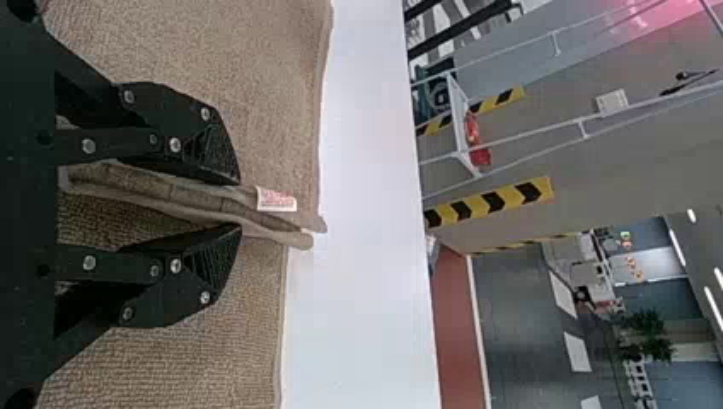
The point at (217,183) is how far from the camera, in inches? That's 7.5in.
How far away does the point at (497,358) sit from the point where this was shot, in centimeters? Around 297.0cm.
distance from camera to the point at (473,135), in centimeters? Estimated at 198.6cm.
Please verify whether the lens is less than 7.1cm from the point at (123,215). no
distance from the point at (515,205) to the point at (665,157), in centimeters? Somewhere around 67.6cm.
